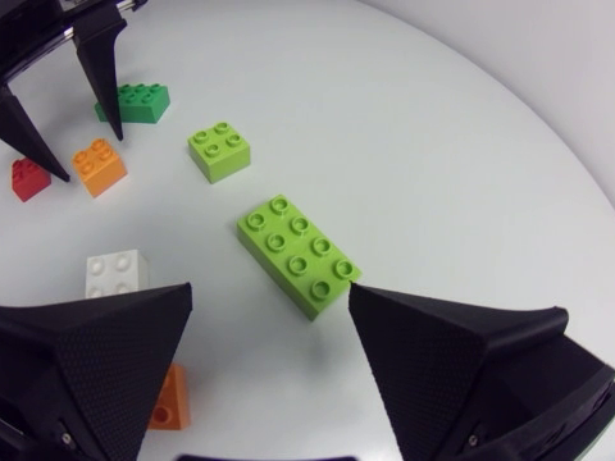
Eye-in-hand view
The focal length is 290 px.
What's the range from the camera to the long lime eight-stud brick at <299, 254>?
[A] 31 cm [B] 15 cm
[B] 15 cm
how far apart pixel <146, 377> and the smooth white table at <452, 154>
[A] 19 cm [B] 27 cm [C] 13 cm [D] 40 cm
[B] 27 cm
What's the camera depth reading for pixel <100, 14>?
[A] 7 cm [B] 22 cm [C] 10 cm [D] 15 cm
[C] 10 cm
